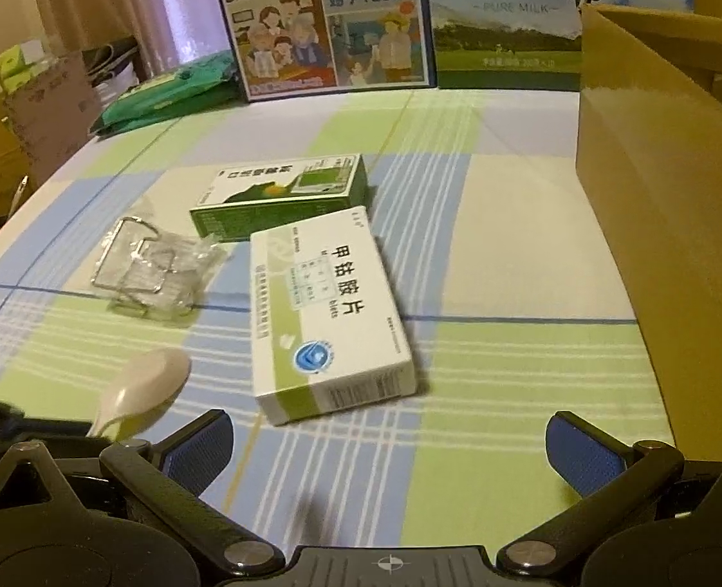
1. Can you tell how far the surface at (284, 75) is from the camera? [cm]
Approximately 50.0 cm
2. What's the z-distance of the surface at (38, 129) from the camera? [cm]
Approximately 96.6 cm
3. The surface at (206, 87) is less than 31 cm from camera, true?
Nope
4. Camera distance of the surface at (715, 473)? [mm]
Approximately 70 mm
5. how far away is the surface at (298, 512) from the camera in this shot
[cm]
Approximately 18.4 cm
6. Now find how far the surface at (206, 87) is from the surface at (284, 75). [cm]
Approximately 10.3 cm
